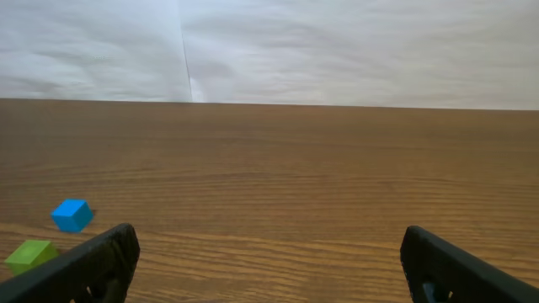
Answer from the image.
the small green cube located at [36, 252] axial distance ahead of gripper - 11 cm
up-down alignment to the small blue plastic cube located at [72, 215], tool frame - 13 cm down
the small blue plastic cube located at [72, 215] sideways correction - 23 cm to the left
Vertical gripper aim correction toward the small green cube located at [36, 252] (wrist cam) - down
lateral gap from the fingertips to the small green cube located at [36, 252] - 23 cm to the left
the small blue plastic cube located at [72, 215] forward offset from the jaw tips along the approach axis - 16 cm
